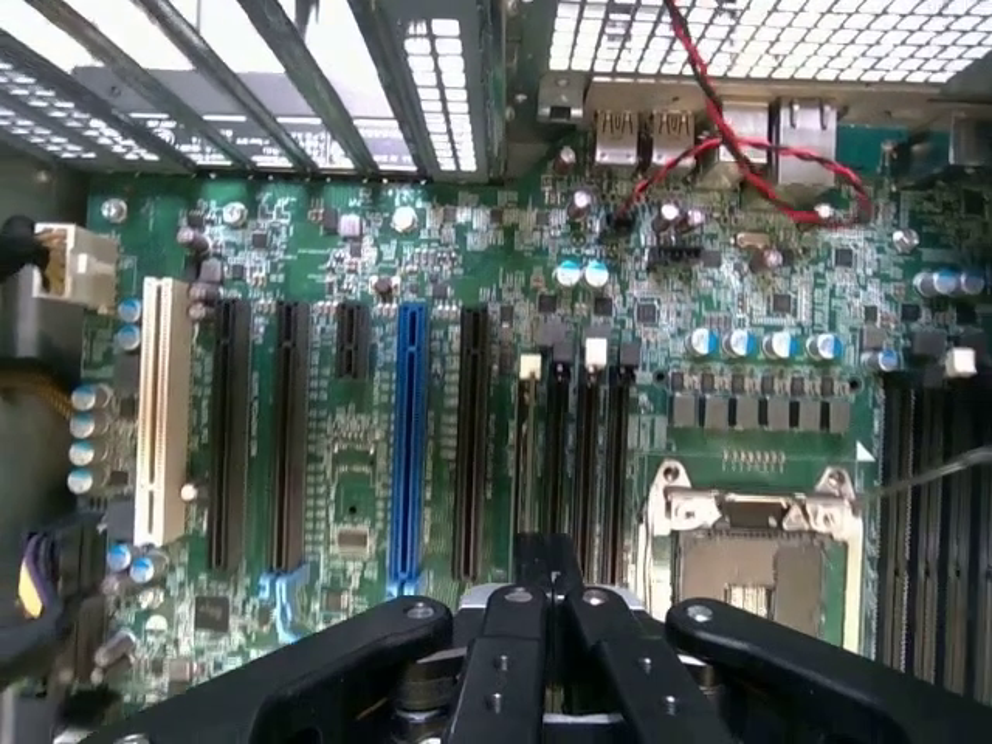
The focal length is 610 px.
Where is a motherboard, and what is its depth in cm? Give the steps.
Location: (357, 383)
Endpoints: (75, 443), (882, 385)
Size in the image = √((882 - 75)² + (443 - 385)²) = 809 px
Real size ≈ 27.2 cm
Distance = focal length · real size / size in the image = 610 · 27.2 / 809 = 20.5 cm
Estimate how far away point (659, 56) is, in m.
0.16
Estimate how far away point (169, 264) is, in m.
0.21
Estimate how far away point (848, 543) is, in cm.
20.6
